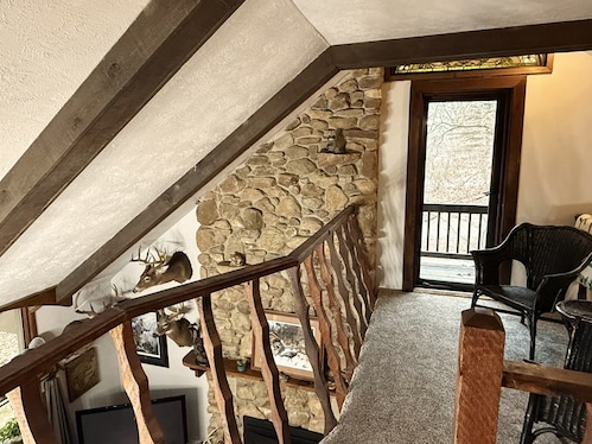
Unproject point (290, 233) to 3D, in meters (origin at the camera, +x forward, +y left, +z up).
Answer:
(4.00, 0.06, -0.11)

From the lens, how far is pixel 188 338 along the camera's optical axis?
15.1 ft

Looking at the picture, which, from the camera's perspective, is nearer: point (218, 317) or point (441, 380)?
point (441, 380)

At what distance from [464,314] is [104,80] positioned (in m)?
1.49

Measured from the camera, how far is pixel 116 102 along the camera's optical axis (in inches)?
62.0

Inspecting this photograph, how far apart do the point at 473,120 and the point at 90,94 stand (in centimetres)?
378

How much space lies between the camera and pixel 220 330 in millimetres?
4350

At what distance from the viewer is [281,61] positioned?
2395 millimetres

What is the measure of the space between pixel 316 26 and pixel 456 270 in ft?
12.4

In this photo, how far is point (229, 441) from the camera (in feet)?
4.91

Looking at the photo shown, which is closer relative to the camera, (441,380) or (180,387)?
(441,380)

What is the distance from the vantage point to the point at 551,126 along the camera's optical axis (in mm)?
3270

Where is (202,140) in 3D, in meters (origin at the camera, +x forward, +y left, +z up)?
(2.74, 0.64, 0.56)

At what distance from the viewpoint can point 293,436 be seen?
4.19 meters

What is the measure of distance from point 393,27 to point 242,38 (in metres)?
0.93

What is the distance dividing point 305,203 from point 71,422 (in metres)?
3.79

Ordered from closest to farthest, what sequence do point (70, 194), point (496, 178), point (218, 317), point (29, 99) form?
1. point (29, 99)
2. point (70, 194)
3. point (496, 178)
4. point (218, 317)

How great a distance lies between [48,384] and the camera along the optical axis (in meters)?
4.46

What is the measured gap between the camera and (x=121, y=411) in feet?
15.6

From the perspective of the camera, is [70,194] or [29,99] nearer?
[29,99]

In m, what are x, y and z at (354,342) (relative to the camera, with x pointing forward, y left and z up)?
(2.89, -0.41, -0.85)

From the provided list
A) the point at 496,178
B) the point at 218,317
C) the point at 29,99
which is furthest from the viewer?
the point at 218,317

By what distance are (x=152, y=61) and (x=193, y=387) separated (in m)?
4.45
